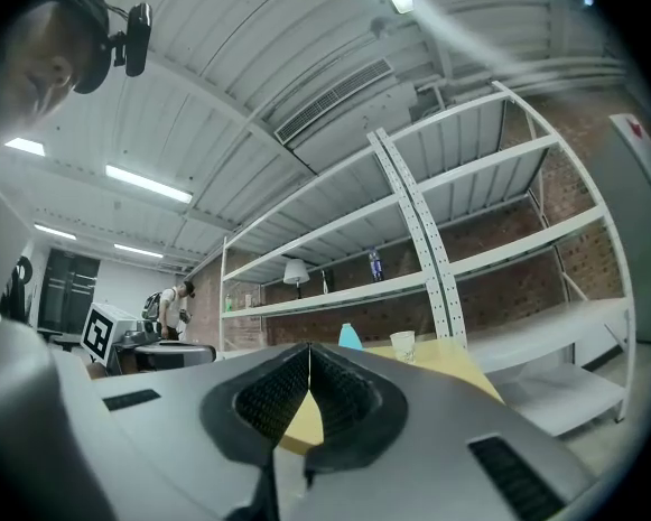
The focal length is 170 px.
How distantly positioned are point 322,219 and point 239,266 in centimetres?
195.6

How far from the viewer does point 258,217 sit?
103.99 inches

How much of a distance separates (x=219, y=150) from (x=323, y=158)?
128.8 centimetres

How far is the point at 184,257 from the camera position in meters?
3.640

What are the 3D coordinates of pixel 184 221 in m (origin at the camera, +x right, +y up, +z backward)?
(-2.787, 0.790, -2.671)

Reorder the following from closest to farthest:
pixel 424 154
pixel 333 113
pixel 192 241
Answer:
pixel 424 154
pixel 333 113
pixel 192 241

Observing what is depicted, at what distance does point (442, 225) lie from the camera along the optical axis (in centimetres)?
117.9

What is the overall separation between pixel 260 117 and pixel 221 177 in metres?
1.082

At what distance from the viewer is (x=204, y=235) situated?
328.2 centimetres

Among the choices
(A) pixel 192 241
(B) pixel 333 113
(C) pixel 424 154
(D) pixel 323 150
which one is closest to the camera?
(C) pixel 424 154

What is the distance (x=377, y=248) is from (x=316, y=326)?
3.253 feet

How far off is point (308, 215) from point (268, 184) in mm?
1263

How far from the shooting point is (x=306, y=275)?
4.447 ft

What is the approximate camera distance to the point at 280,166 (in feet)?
6.897

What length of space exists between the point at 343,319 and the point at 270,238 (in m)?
1.206

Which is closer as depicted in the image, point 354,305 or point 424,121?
point 424,121

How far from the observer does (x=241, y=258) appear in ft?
9.349

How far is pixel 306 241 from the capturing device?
43.96 inches

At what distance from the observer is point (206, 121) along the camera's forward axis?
1.242 m

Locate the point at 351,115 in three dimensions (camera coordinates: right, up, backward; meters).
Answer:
(0.268, 1.356, -1.308)

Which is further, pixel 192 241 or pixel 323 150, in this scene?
pixel 192 241

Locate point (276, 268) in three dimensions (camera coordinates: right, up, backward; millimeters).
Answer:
(-482, -78, -1607)
